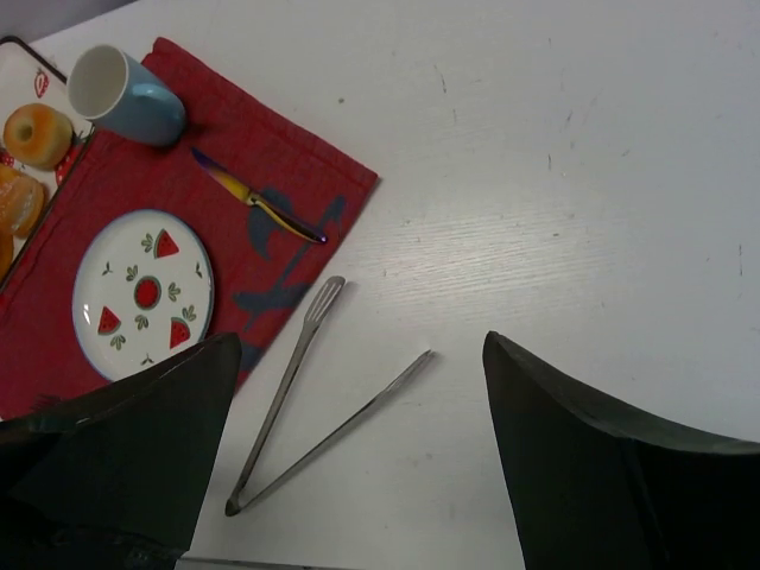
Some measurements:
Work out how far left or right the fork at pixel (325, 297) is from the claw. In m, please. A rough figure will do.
0.05 m to the left
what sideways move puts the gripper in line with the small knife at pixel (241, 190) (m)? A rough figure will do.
0.15 m to the left
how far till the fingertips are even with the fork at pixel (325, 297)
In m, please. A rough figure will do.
0.22 m
